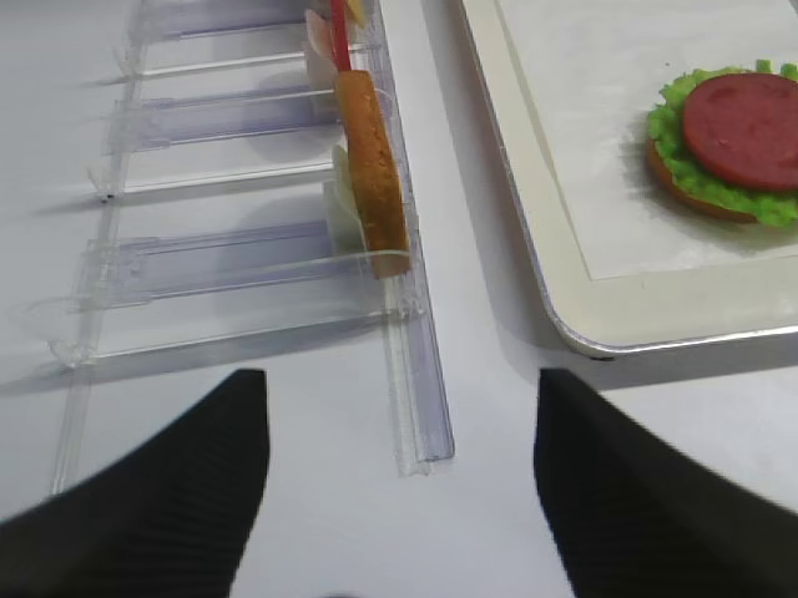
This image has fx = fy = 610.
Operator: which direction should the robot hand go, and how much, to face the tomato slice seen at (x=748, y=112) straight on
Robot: Correction is 19.2 cm to the right and 2.7 cm up.
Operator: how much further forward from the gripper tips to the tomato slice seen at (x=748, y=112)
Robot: About 24.2 cm, forward only.
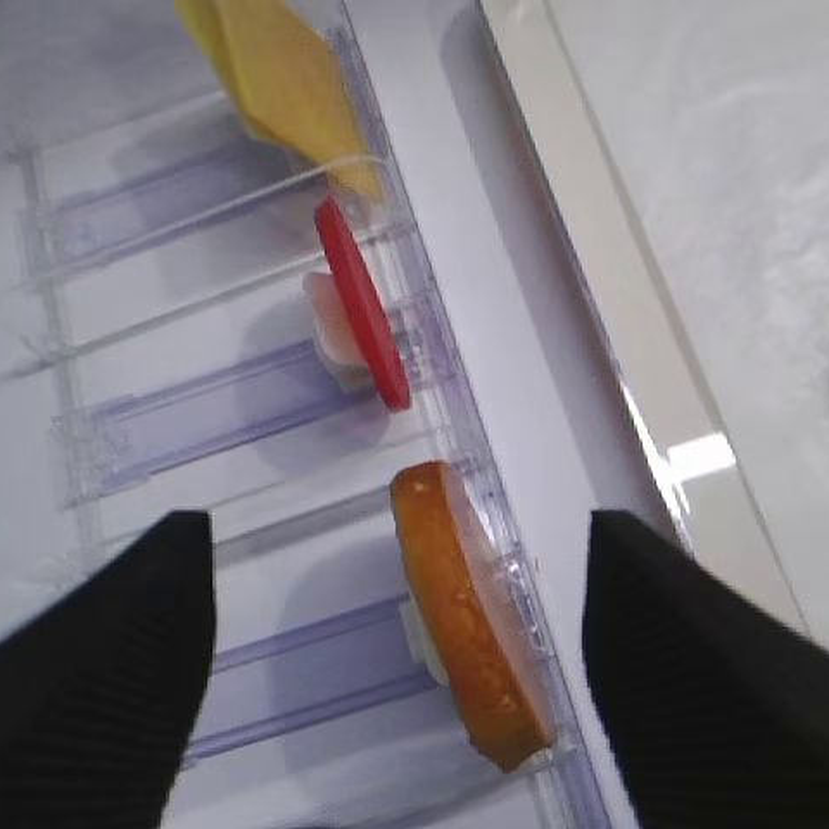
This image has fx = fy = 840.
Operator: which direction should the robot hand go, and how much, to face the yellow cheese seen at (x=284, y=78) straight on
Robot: Correction is 4.3 cm to the left and 5.7 cm up.
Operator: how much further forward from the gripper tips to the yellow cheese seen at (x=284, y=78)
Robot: About 25.3 cm, forward only.
